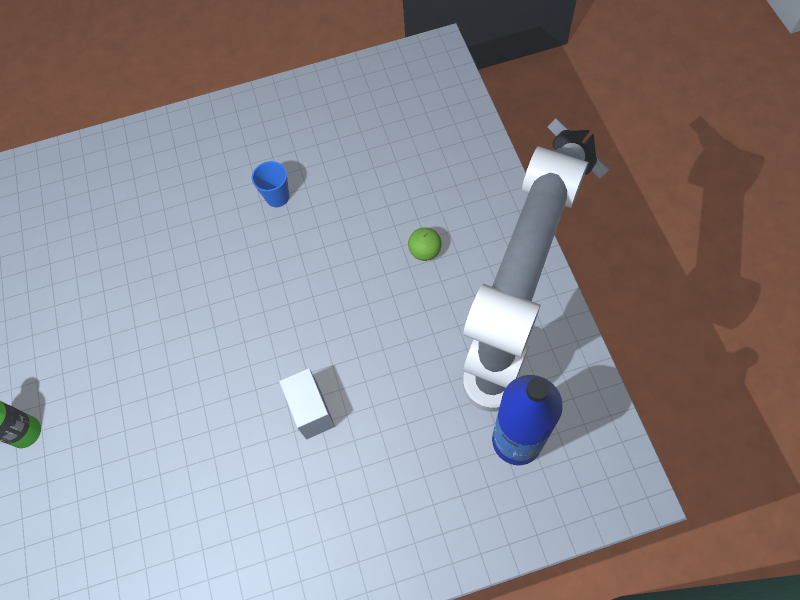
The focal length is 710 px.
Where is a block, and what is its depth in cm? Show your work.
Position in the image: (307, 404)
Opposite edges: (294, 374), (318, 433)
Size in pixels = √((318 - 294)² + (433 - 374)²) = 64 px
Real size ≈ 11.3 cm
Distance = focal length · real size / size in pixels = 710 · 11.3 / 64 = 125.4 cm
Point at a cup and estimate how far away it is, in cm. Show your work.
Position in the image: (269, 180)
Opposite edges: (267, 162), (273, 206)
Size in pixels = √((273 - 267)² + (206 - 162)²) = 44 px
Real size ≈ 8.8 cm
Distance = focal length · real size / size in pixels = 710 · 8.8 / 44 = 142.0 cm
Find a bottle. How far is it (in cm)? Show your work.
Position in the image: (526, 419)
Opposite edges: (499, 407), (550, 432)
Size in pixels = √((550 - 499)² + (432 - 407)²) = 57 px
Real size ≈ 8.0 cm
Distance = focal length · real size / size in pixels = 710 · 8.0 / 57 = 99.6 cm
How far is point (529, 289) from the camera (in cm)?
99.2
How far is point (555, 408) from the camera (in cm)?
100.9
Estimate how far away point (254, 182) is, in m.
1.41
